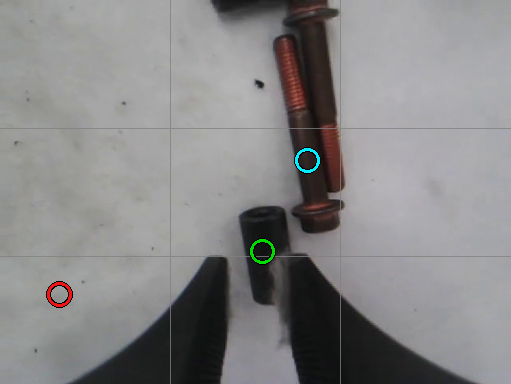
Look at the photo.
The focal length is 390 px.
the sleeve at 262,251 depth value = 146 mm.
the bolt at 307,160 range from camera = 149 mm.
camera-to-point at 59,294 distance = 148 mm.
